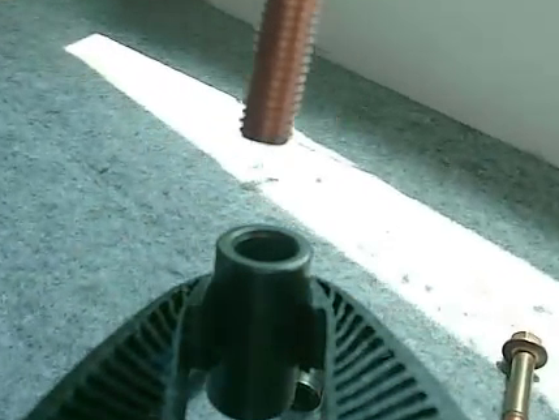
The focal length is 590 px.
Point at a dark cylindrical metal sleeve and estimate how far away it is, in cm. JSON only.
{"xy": [257, 296], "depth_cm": 10.6}
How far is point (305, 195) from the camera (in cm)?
38.6
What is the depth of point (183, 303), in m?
0.115
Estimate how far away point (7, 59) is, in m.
0.496
